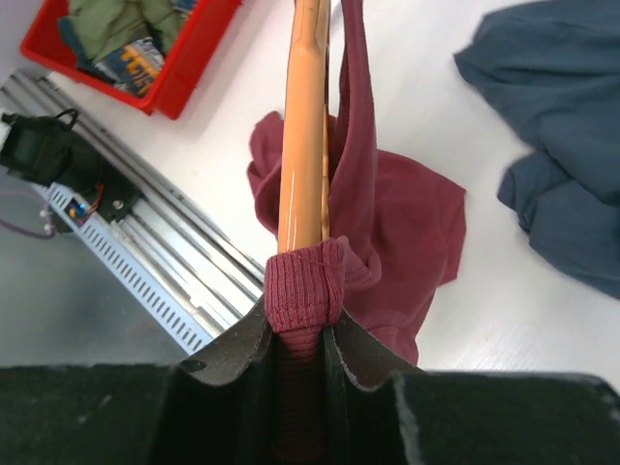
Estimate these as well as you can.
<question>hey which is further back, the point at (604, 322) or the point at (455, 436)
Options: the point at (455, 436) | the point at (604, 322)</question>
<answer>the point at (604, 322)</answer>
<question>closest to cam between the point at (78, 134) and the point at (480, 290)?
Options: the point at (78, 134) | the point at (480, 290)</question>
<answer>the point at (480, 290)</answer>
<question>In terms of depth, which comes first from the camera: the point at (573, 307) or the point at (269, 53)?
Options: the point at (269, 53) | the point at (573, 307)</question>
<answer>the point at (573, 307)</answer>
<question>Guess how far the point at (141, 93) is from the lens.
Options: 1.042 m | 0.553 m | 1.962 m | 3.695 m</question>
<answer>0.553 m</answer>
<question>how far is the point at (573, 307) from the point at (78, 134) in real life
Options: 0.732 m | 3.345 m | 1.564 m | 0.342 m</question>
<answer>0.732 m</answer>
